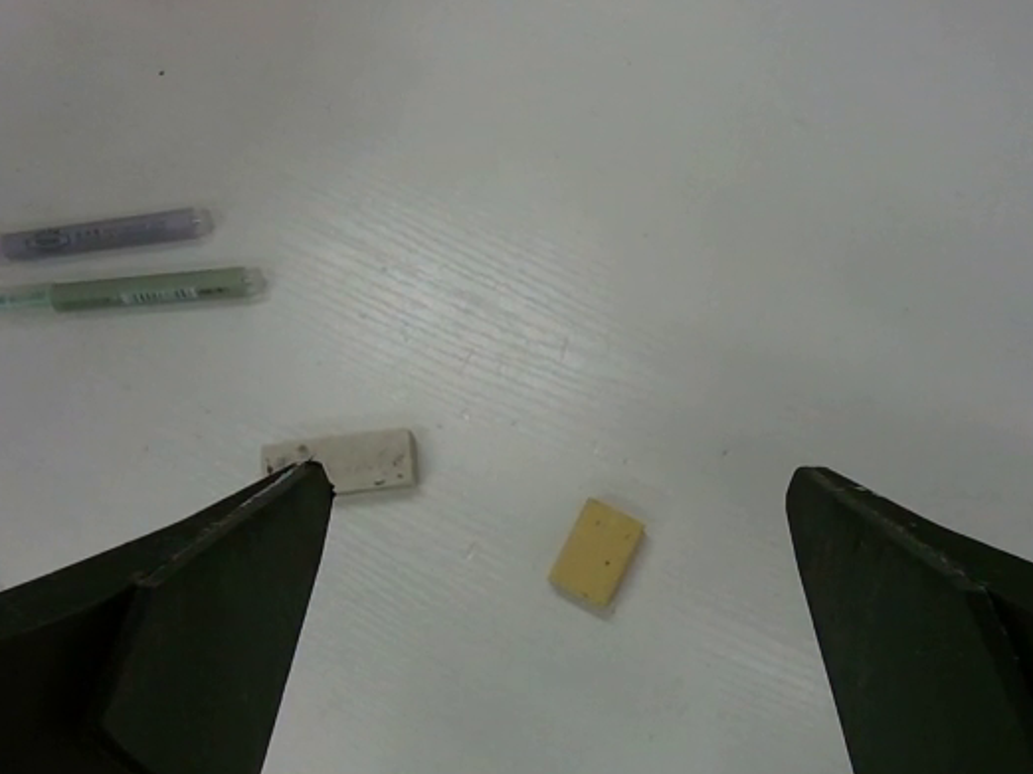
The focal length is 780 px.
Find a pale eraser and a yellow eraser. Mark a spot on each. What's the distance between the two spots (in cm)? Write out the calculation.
Pale eraser: pixel (365, 460), depth ≈ 27.5 cm
Yellow eraser: pixel (602, 545), depth ≈ 26.4 cm
Gap in the image plane ≈ 8.7 cm
Depth gap = 27.5 − 26.4 = 1.1 cm
Distance = √(gap in the image plane² + depth gap²) = √(8.7² + 1.1²) = 8.8 cm
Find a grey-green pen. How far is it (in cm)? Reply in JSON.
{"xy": [232, 282], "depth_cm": 29.8}
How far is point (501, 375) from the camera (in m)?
0.293
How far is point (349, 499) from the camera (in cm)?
28.2
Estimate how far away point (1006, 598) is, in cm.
8.0
